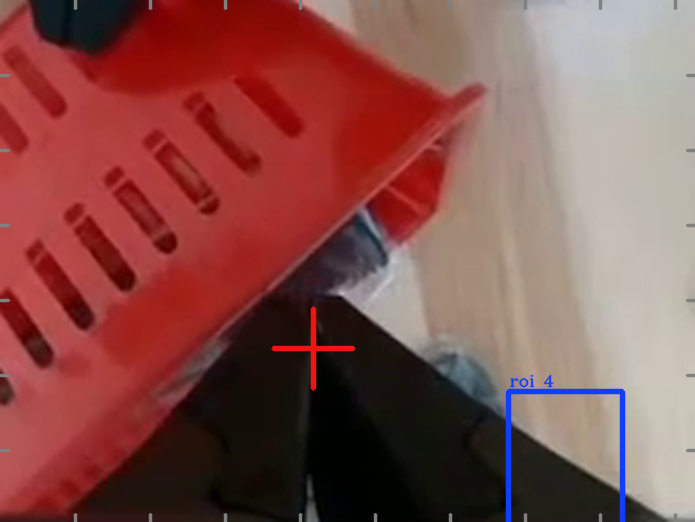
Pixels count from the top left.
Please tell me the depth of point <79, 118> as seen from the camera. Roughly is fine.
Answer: 5 in
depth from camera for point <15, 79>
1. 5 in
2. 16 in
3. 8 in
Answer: 1
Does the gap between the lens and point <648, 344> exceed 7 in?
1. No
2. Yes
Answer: 2
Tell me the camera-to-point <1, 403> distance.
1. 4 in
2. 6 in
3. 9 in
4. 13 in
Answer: 1
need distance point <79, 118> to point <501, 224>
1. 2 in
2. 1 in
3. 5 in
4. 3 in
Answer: 3
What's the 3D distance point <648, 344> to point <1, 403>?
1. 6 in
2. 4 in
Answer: 1
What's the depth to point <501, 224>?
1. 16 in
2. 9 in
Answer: 2
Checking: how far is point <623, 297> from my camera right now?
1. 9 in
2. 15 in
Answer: 1
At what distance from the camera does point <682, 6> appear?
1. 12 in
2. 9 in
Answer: 2
